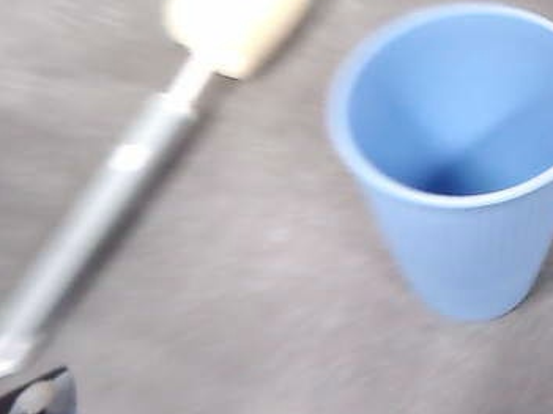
Sweeping your eyes right to left across the picture, which one do you see second, the handle located at (158, 133) or the cup located at (465, 109)?
(A) the handle
(B) the cup
(A) the handle

Seen from the reverse side of a transparent slide of this photo, which side of the cup located at (465, 109) is the handle located at (158, 133) on: right or left?
(A) left
(B) right
(B) right

